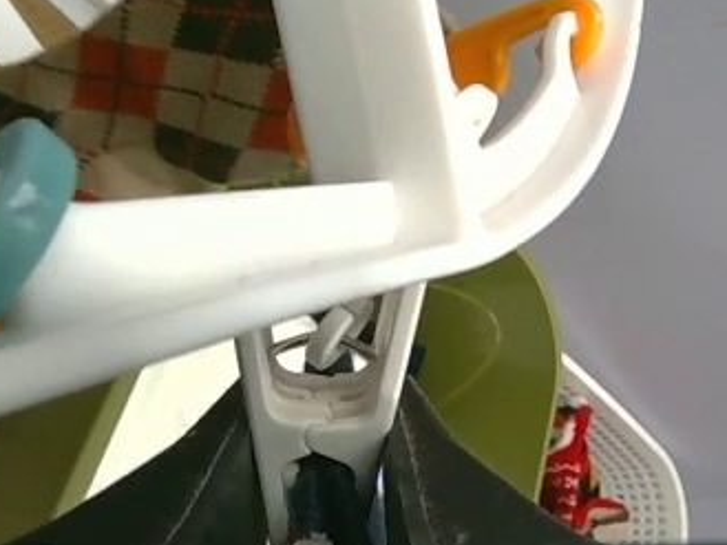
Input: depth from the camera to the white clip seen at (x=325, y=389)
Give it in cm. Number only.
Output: 12.3
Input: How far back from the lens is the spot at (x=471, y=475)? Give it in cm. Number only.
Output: 9.8
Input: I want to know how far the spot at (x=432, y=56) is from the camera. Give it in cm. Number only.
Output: 10.5
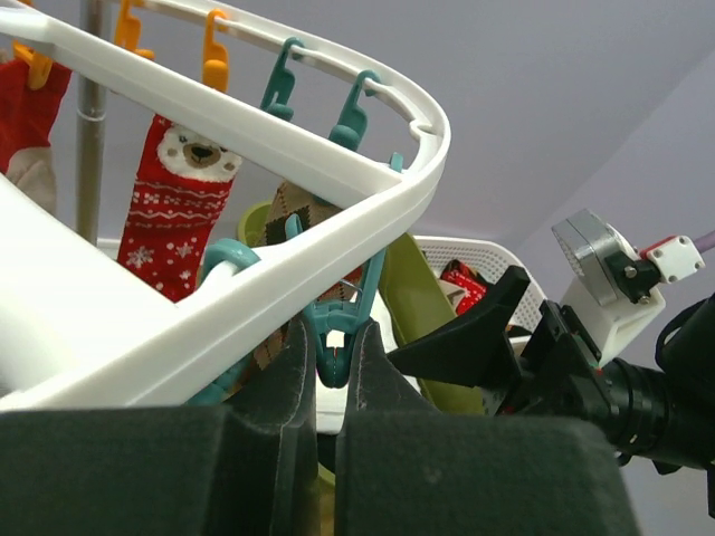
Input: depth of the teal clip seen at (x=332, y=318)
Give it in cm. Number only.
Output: 13.2
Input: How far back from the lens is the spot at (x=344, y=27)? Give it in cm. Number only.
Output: 50.7
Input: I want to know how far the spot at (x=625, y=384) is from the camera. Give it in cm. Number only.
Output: 26.1
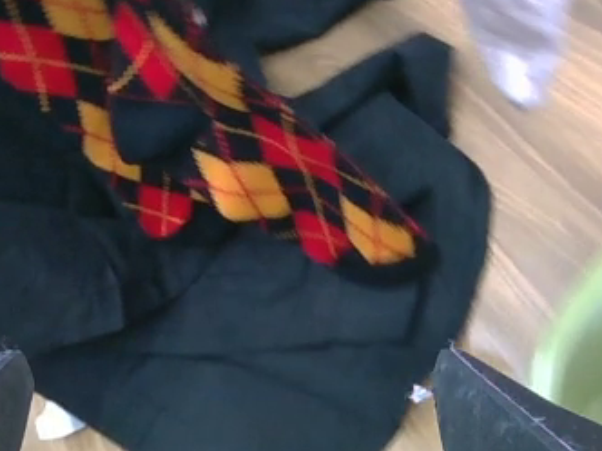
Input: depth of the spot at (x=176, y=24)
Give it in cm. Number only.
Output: 26.0
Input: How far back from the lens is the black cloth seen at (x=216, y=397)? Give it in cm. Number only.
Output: 46.7
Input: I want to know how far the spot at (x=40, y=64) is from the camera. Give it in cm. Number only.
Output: 35.7
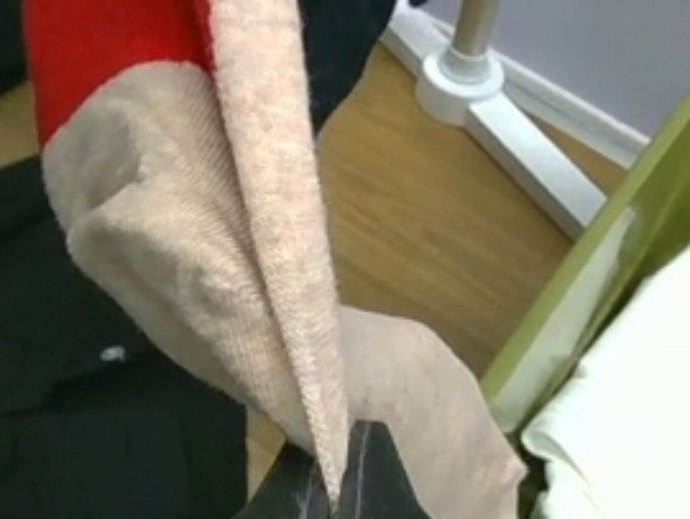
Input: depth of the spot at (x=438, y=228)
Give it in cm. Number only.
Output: 62.3
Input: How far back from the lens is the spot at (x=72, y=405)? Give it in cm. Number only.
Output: 50.2
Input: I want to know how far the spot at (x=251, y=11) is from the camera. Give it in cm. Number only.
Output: 13.3
